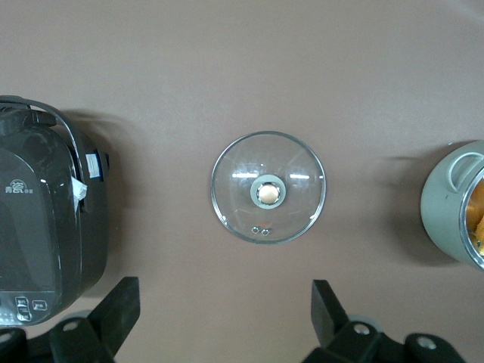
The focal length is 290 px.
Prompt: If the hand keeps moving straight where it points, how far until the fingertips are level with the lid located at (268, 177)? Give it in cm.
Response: 43.1 centimetres.

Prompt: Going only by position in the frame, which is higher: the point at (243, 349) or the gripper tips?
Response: The gripper tips.

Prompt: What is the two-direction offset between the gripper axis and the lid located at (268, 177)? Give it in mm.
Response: Right by 57 millimetres / up by 40 millimetres.

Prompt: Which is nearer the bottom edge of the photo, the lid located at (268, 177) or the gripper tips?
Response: The gripper tips.

